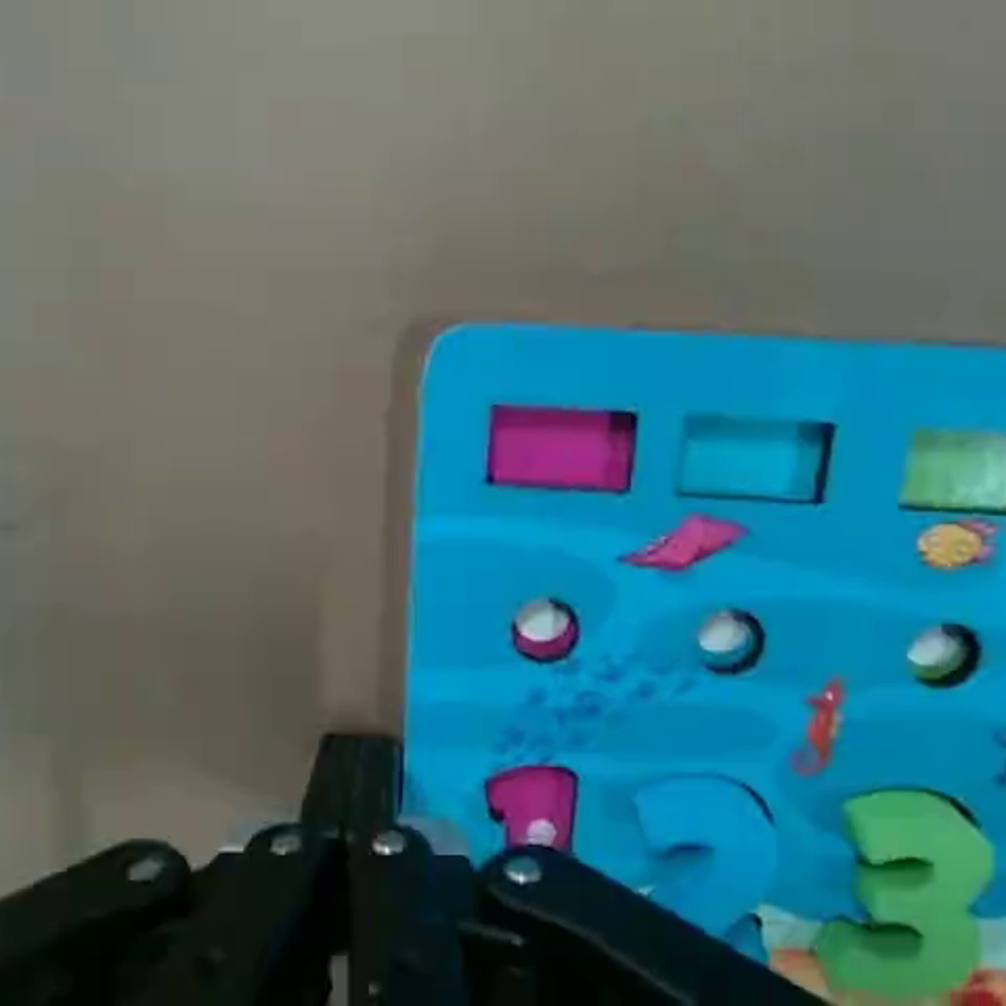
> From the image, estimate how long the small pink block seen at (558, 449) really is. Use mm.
24 millimeters.
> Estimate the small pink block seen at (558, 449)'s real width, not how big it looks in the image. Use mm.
13 millimeters.
